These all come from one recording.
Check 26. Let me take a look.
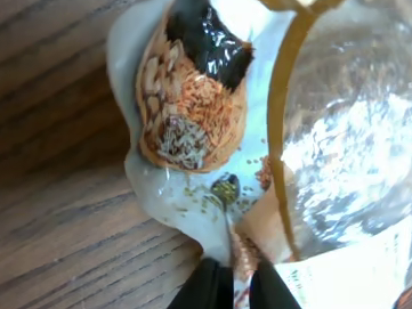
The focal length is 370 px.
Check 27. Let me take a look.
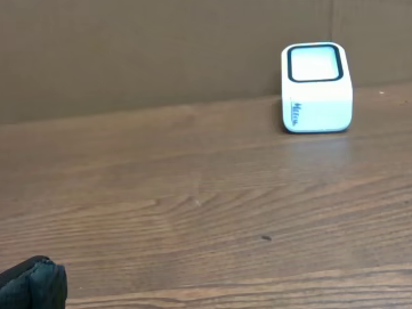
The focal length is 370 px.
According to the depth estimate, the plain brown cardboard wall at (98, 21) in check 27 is 591 mm from the camera.
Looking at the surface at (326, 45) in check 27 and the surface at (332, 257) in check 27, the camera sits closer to the surface at (332, 257) in check 27.
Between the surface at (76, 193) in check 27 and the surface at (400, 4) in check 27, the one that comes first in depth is the surface at (76, 193) in check 27.
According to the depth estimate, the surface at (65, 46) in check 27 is 617 mm from the camera.
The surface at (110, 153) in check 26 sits 117 mm from the camera.
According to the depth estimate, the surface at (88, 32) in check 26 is 107 mm from the camera.
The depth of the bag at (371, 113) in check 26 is 97 mm.
